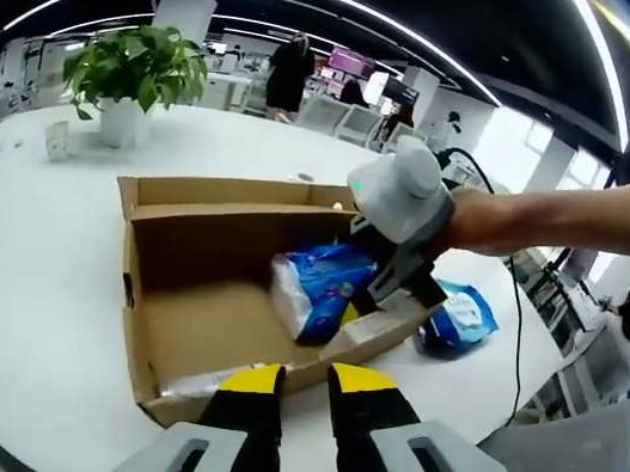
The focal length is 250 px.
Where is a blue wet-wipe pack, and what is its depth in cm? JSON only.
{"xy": [317, 280], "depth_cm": 25.7}
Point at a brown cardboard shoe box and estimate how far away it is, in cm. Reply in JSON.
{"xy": [202, 238], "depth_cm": 23.7}
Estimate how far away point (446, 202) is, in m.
0.18
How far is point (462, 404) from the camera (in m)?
0.24
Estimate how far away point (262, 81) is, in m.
2.44
